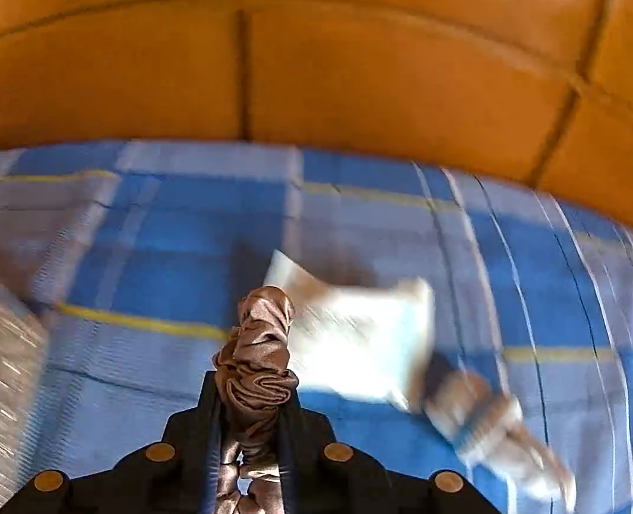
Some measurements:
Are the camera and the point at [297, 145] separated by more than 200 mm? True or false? True.
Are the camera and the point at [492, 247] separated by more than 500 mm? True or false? False.
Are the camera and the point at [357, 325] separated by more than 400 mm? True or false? False.
